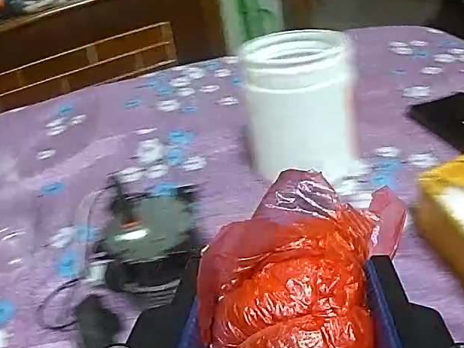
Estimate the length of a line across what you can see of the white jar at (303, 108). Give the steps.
Actual size ≈ 8.3 cm
Edge pixels: (245, 112), (354, 105)
Size in pixels = √((354 - 245)² + (112 - 105)²) = 109 px
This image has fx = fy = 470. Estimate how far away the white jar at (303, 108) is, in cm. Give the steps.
Distance from the camera = focal length · actual size / size in pixels = 470 · 8.3 / 109 = 35.8 cm
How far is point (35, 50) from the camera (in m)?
1.031
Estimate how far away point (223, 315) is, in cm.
10.6
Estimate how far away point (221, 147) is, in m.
0.445
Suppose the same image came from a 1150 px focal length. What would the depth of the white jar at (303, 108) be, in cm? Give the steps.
Distance from the camera = focal length · actual size / size in pixels = 1150 · 8.3 / 109 = 87.6 cm
